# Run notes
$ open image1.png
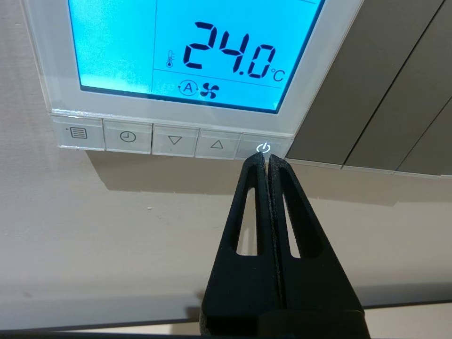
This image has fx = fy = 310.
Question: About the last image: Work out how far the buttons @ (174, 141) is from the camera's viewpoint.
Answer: 0.116 m

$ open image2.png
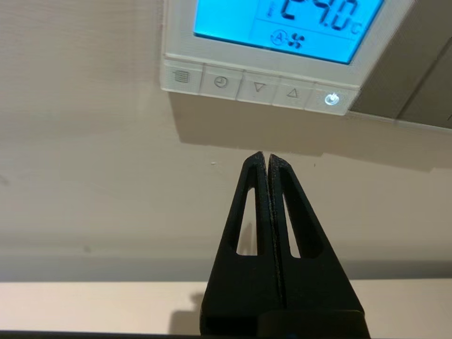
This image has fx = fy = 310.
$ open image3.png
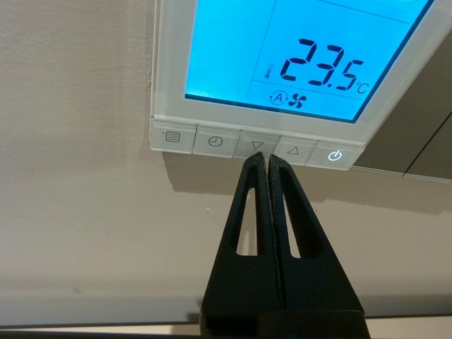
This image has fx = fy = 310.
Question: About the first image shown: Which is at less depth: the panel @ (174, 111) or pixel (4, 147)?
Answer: The panel @ (174, 111)

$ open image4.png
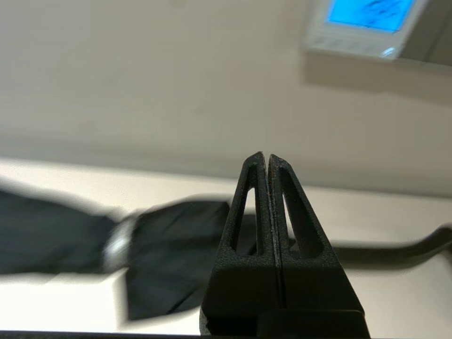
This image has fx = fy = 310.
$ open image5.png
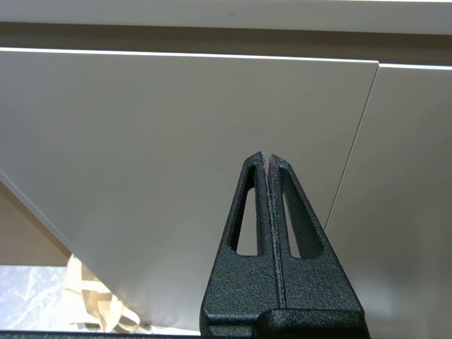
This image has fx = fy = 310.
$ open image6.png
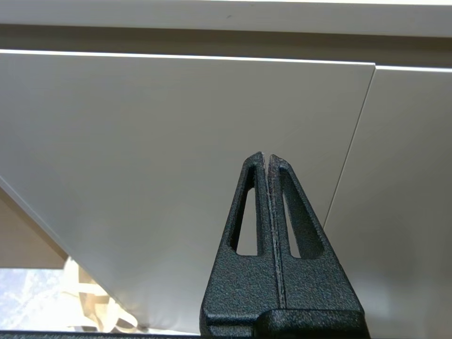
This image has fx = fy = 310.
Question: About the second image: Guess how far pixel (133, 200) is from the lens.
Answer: 0.215 m

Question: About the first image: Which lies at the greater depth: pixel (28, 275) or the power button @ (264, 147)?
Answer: Pixel (28, 275)

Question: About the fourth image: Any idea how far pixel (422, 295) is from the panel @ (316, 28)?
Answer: 0.289 m

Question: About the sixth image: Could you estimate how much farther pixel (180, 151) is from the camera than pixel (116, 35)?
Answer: 0.103 m

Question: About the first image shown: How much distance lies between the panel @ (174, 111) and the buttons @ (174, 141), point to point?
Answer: 0.013 m

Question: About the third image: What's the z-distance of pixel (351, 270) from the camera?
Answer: 0.260 m

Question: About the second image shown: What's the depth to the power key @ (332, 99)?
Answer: 0.139 m

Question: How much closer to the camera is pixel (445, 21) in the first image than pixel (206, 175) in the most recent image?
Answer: 0.335 m

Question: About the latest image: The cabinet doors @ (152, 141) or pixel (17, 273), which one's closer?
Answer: The cabinet doors @ (152, 141)

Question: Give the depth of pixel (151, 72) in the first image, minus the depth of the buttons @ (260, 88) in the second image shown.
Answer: -0.037 m

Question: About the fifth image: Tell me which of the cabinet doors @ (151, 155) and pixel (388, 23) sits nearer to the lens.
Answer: Pixel (388, 23)

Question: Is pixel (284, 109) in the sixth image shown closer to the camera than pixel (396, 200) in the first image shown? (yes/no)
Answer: No

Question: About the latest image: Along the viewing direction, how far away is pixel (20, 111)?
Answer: 0.396 m

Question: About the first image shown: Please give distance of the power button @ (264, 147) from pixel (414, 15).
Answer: 0.066 m

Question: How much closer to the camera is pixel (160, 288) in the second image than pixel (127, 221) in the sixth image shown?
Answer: 0.329 m

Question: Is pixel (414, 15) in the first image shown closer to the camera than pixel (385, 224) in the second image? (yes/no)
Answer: Yes

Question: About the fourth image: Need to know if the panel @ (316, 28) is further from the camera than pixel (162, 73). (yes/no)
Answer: No

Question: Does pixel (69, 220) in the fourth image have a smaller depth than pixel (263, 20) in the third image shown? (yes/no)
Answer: No

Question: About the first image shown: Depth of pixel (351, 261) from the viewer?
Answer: 0.265 m

